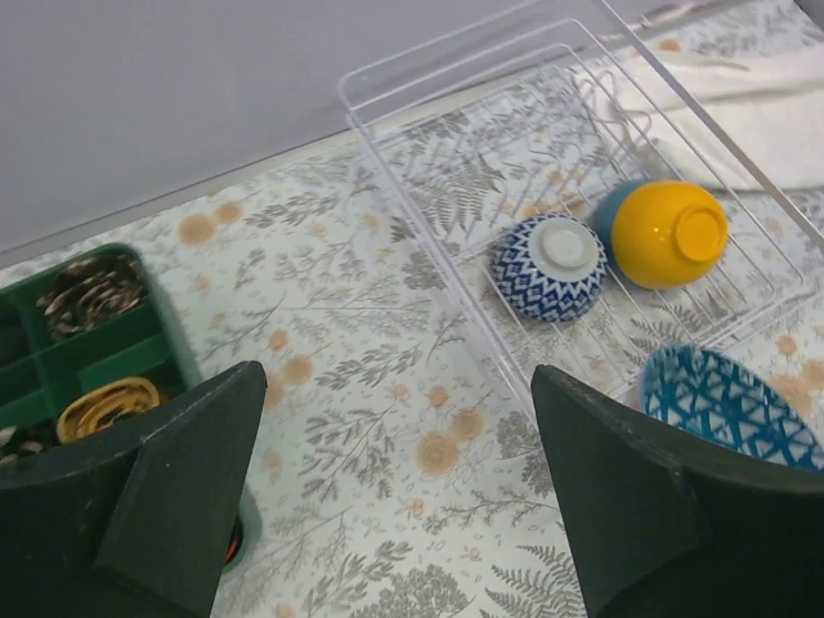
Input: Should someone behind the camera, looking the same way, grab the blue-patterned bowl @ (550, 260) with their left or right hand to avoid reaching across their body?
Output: right
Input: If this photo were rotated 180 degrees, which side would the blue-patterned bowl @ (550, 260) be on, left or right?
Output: left
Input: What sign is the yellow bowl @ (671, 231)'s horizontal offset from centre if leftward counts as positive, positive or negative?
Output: negative
